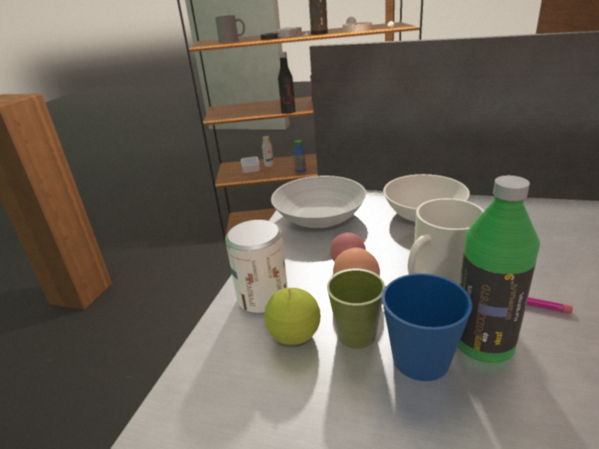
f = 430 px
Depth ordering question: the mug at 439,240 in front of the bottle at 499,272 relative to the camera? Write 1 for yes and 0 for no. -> 0
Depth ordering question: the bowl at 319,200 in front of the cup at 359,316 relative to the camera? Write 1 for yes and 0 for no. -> 0
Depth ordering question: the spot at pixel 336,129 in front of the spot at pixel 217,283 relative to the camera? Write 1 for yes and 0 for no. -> 1
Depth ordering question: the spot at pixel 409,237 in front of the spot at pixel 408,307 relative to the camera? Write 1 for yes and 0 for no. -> 0
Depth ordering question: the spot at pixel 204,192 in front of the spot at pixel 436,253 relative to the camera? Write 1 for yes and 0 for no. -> 0
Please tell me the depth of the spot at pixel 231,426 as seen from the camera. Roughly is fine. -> 17 inches.
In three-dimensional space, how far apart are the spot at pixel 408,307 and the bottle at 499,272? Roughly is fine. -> That's roughly 5 inches.
